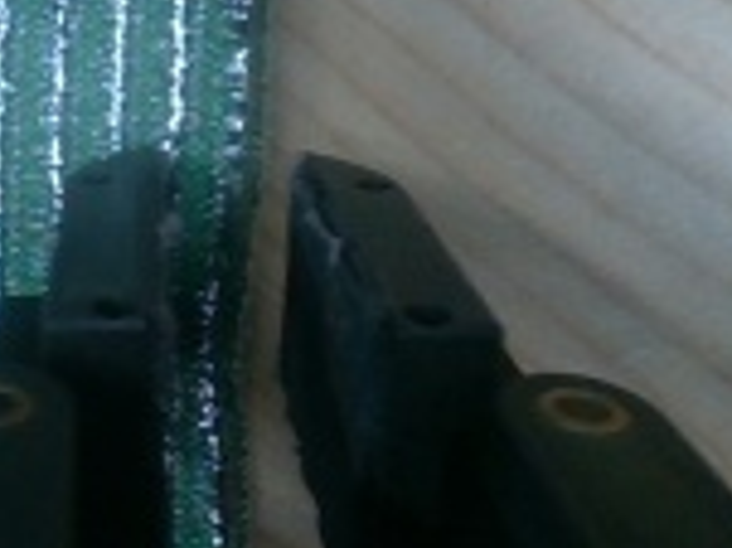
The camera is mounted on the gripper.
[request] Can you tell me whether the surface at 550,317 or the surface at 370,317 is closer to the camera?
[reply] the surface at 370,317
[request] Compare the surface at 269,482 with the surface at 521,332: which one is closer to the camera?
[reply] the surface at 269,482
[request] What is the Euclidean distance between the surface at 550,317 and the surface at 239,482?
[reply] about 44 millimeters
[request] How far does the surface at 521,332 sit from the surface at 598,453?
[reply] about 53 millimeters
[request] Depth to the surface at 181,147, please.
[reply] about 99 millimeters
